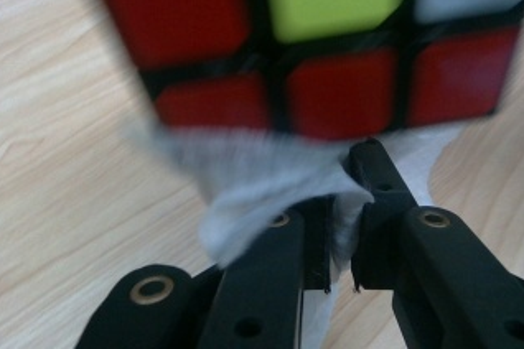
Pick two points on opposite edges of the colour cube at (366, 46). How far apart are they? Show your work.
Physical span ≈ 4.6 cm
Opposite edges: (126, 46), (514, 46)
Span in pixels = 514 - 126 = 388 px
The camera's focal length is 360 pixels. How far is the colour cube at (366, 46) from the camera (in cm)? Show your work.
Depth = focal length * physical span / span in pixels = 360 * 4.6 / 388 = 4.3 cm
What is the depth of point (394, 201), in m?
0.09
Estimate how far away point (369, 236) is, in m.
0.09
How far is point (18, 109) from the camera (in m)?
0.18
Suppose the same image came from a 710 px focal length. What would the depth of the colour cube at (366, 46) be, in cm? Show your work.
Depth = focal length * physical span / span in pixels = 710 * 4.6 / 388 = 8.4 cm
